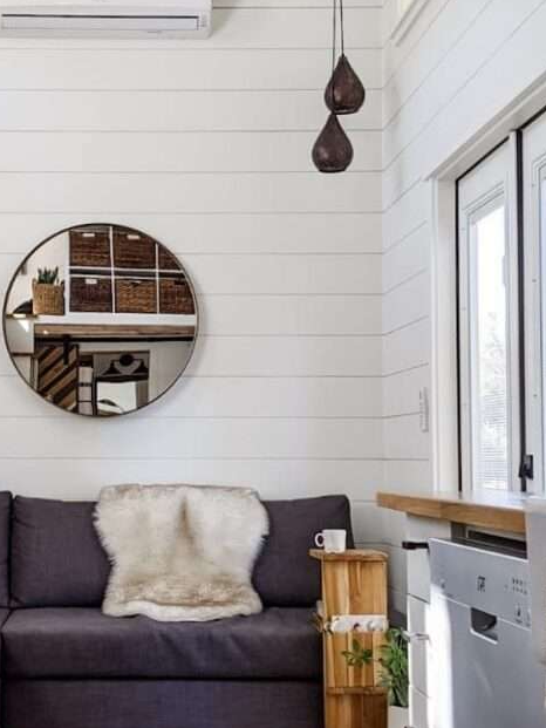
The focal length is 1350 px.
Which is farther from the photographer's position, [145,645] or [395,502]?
[145,645]

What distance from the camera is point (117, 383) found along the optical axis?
210 inches

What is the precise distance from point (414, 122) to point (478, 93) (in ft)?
3.05

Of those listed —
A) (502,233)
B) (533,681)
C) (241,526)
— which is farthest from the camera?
(241,526)

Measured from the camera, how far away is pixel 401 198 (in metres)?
5.22

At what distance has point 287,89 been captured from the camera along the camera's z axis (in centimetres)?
555

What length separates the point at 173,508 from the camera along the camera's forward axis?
201 inches

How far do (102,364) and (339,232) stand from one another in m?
1.11

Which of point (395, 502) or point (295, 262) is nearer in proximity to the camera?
point (395, 502)

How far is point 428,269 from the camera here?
4.77 m

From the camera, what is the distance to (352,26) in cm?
559

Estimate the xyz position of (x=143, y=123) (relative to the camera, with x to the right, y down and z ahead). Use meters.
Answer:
(-0.53, -0.98, 5.48)

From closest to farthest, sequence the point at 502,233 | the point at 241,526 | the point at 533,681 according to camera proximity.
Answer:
1. the point at 533,681
2. the point at 502,233
3. the point at 241,526

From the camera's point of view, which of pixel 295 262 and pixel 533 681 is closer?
pixel 533 681

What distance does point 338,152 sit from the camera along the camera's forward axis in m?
5.15

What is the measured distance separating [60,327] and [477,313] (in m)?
1.74

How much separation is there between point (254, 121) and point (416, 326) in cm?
119

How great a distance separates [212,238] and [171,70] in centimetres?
71

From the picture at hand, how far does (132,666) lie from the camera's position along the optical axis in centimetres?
457

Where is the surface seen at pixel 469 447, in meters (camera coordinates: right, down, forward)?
(0.64, 0.28, 4.56)

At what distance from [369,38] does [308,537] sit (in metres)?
2.06

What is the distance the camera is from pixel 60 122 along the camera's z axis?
5.43 meters

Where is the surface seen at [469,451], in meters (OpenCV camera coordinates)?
(0.64, 0.29, 4.57)
